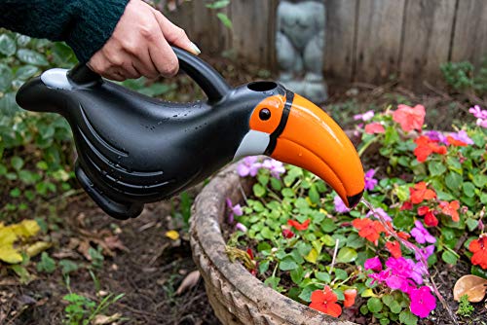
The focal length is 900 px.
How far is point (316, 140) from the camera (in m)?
0.93
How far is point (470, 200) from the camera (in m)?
1.21
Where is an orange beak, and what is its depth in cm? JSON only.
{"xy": [320, 150], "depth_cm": 93.2}
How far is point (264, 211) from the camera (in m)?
1.24
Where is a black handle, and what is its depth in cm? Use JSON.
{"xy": [185, 64], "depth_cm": 92.3}
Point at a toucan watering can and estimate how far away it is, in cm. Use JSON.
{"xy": [186, 135], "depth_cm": 95.2}
